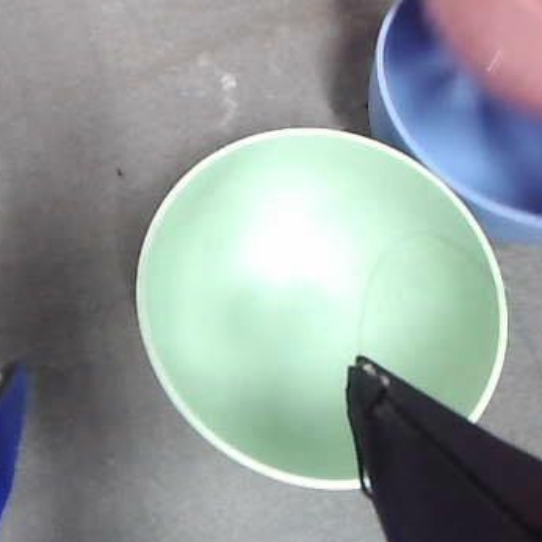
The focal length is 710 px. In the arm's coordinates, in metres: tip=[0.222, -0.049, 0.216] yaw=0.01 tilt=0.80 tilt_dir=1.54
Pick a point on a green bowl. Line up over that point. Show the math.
Green bowl: at (318, 301)
Where the gripper would land: (169, 499)
Gap right in the image: about 0.075 m
Gap up in the image: about 0.092 m
Image right, in the arm's axes = (cos(yaw), sin(yaw)) = (cos(0.01), sin(0.01)) = (1.000, 0.010)
Image up, in the arm's axes = (-sin(yaw), cos(yaw)) = (-0.010, 1.000)
Move = gap right * image right + gap up * image up = 0.075 * (1.000, 0.010) + 0.092 * (-0.010, 1.000) = (0.074, 0.093) m
New position = tip + move = (0.222, -0.049) + (0.074, 0.093) = (0.296, 0.044) m
Length of the move = sqrt(0.074^2 + 0.093^2) = 0.119 m
Lined up before moving (within 0.02 m)? 0.119 >= 0.02, so no
